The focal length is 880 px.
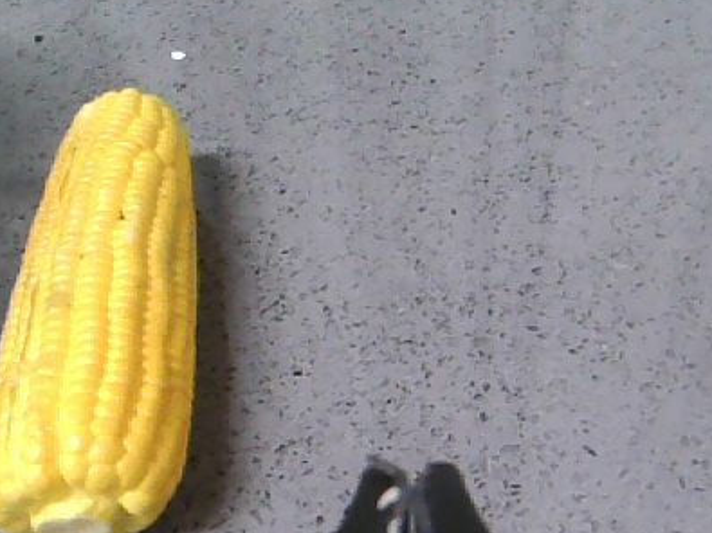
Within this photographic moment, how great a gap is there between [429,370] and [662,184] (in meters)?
0.120

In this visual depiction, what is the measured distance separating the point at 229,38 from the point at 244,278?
149 millimetres

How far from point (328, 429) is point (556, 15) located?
239 millimetres

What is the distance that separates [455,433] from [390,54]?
0.196 m

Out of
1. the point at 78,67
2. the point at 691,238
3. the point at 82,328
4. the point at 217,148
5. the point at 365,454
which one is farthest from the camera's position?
the point at 78,67

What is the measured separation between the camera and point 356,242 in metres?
0.311

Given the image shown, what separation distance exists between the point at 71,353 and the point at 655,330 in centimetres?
17.3

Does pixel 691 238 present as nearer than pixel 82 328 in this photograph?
No

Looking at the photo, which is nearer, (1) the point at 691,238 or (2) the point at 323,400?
(2) the point at 323,400

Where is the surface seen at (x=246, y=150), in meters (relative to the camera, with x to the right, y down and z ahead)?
(-0.043, -0.046, 0.351)

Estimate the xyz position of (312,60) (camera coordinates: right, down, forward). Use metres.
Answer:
(-0.019, -0.090, 0.390)

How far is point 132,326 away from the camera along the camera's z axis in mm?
234

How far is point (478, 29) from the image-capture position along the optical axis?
39.9 cm

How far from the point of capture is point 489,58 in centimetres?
38.3

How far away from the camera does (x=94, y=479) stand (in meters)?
0.209

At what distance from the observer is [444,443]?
0.829 ft

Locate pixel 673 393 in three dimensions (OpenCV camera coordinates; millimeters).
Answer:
(95, 38, 258)

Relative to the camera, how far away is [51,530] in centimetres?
21.6

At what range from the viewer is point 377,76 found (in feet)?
1.244

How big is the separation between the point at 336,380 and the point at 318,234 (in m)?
0.065

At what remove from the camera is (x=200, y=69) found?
39.1 centimetres

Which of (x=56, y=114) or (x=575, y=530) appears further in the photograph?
(x=56, y=114)

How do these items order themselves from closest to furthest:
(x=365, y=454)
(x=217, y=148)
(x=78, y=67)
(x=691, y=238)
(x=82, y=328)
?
(x=82, y=328) < (x=365, y=454) < (x=691, y=238) < (x=217, y=148) < (x=78, y=67)
